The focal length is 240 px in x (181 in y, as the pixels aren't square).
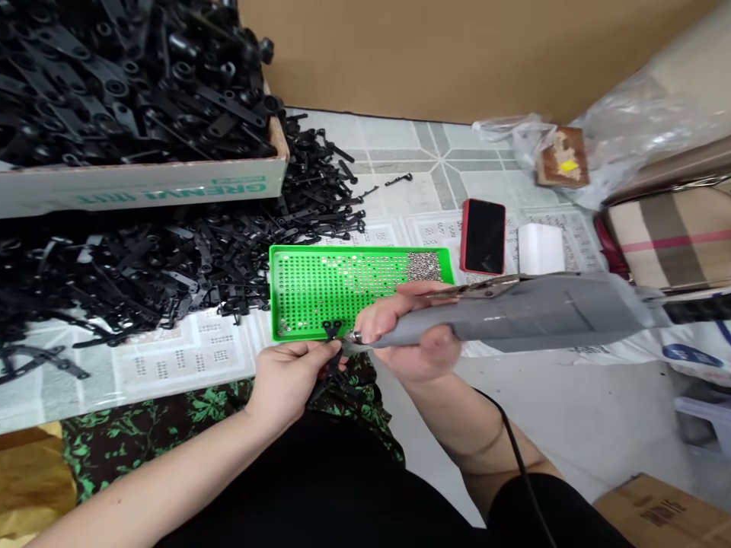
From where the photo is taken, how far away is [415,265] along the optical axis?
14.04 inches

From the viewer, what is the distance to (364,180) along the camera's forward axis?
37.0cm

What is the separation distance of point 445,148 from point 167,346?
0.574 meters

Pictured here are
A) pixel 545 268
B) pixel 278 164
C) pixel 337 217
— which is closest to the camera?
pixel 278 164

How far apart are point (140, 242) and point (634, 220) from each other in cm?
74.8

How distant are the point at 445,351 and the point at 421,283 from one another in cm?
5.9

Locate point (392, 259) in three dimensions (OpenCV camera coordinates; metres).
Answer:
(0.037, -0.028, 0.348)

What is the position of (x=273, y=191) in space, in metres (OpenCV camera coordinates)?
(-0.078, -0.092, 0.194)

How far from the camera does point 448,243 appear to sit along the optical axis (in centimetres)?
39.9

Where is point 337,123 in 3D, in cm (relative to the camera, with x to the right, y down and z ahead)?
(-4.6, -31.0, 37.0)

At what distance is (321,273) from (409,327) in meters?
0.171

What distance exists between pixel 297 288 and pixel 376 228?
169mm

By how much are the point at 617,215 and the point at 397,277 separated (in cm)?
47.5

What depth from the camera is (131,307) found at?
224 mm

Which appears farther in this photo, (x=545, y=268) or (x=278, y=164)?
(x=545, y=268)

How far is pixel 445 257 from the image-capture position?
13.90 inches

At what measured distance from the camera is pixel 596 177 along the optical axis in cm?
48.4

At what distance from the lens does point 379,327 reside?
0.579 ft

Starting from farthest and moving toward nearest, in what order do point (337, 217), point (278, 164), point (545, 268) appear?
point (545, 268), point (337, 217), point (278, 164)

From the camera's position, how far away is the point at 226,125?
0.135 meters

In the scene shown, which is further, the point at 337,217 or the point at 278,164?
the point at 337,217

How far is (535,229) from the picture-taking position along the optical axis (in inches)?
16.86
